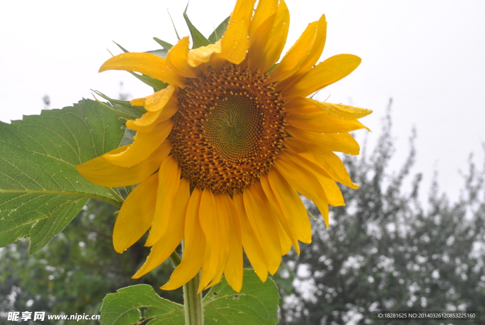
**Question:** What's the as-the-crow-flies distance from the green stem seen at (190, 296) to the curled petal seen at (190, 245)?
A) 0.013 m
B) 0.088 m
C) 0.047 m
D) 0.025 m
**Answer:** C

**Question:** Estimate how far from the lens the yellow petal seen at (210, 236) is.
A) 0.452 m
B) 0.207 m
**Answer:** A

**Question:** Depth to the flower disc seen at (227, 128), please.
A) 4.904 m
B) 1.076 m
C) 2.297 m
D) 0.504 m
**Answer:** D

